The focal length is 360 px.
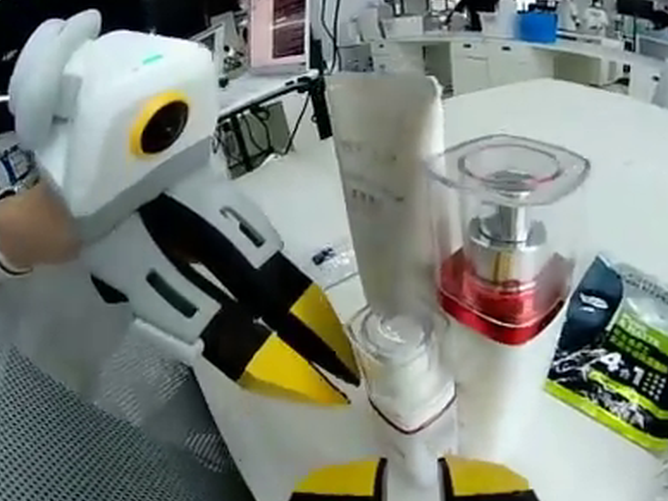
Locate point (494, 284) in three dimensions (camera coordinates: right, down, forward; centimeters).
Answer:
(4.4, 0.9, 9.3)

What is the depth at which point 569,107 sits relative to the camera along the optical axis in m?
0.640

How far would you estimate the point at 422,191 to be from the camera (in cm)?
10.5

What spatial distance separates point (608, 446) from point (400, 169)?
0.193m

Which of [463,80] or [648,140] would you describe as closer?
[648,140]

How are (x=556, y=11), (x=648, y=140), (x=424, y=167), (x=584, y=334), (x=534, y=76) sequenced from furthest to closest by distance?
(x=556, y=11)
(x=534, y=76)
(x=648, y=140)
(x=584, y=334)
(x=424, y=167)

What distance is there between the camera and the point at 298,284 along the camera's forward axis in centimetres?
16.6

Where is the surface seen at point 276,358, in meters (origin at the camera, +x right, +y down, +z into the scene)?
(-0.024, 0.042, 0.140)

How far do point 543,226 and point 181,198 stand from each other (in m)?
0.146

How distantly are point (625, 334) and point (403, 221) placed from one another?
20.7 centimetres

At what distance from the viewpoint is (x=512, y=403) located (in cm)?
11.5

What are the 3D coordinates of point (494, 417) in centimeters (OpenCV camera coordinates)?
(6.2, 6.6, 12.2)

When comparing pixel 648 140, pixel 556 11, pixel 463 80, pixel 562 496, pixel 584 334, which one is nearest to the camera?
pixel 562 496

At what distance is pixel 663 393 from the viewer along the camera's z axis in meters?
0.145

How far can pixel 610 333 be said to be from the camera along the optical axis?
19.7 centimetres

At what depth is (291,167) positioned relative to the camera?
60.1 cm

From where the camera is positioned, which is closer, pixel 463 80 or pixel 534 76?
pixel 534 76

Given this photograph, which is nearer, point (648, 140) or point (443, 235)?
point (443, 235)

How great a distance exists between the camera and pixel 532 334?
0.302ft

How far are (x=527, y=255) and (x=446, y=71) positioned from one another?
406.5cm

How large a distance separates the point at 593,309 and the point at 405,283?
0.622 feet

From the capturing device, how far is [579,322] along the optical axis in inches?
8.42

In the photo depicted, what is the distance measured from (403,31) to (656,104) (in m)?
3.149
